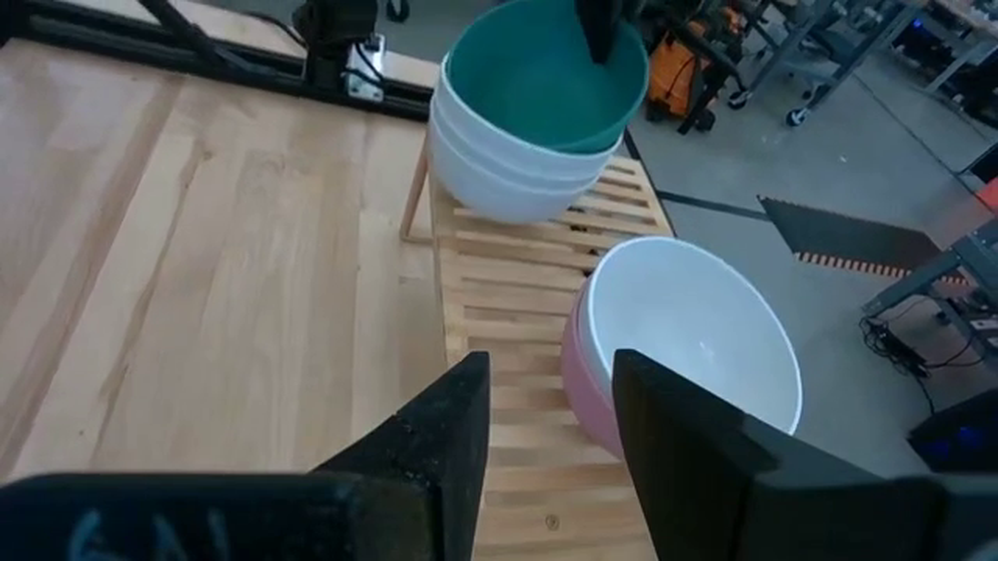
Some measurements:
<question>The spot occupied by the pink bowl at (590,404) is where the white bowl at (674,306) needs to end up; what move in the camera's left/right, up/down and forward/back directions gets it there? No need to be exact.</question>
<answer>Left 0.07m / down 0.05m / back 0.07m</answer>
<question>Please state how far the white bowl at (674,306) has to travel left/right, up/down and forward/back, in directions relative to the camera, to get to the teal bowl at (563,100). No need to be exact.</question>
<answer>Left 0.07m / up 0.18m / forward 0.08m</answer>
